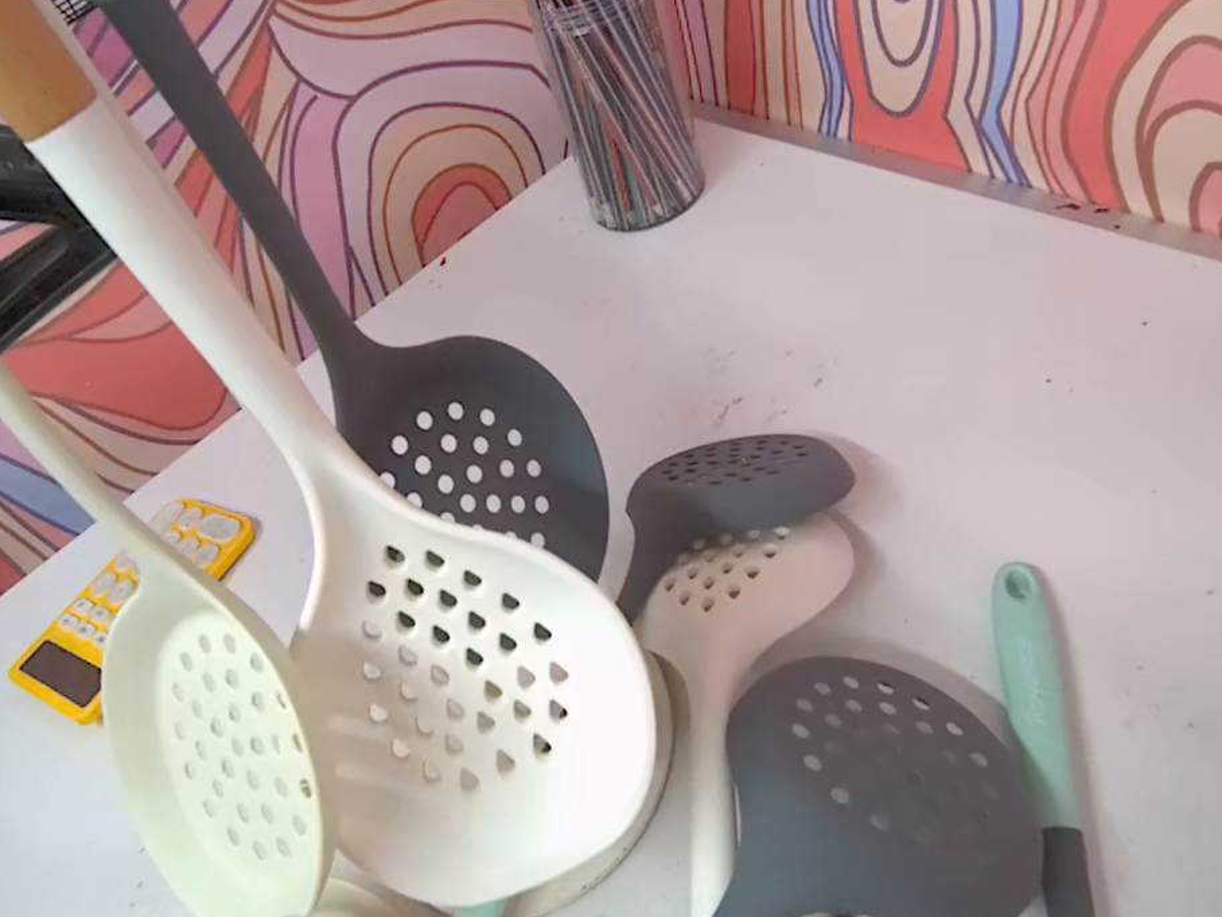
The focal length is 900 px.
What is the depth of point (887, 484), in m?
0.43
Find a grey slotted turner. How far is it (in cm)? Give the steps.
Position in the image: (758, 481)
Edge pixels: (633, 548), (820, 439)
Apparent size = √((820 − 633)² + (548 − 439)²) = 216 px
True size ≈ 9.9 cm
Distance from the camera = focal length × true size ÷ apparent size = 900 × 9.9 ÷ 216 = 41.2 cm
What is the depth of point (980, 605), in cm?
37.8
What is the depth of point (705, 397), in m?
0.51
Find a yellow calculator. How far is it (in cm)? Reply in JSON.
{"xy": [77, 633], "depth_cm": 53.2}
